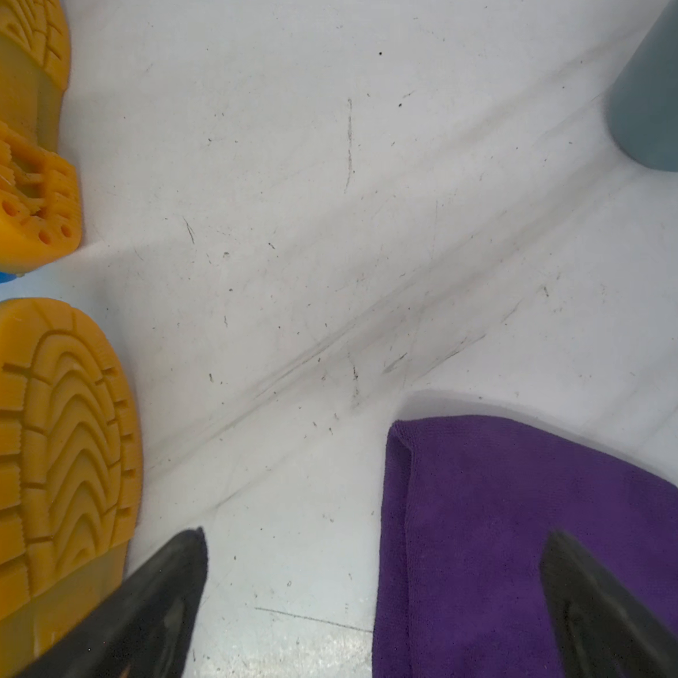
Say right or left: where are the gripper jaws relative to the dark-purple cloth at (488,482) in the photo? left
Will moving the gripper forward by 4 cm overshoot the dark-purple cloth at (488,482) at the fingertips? No
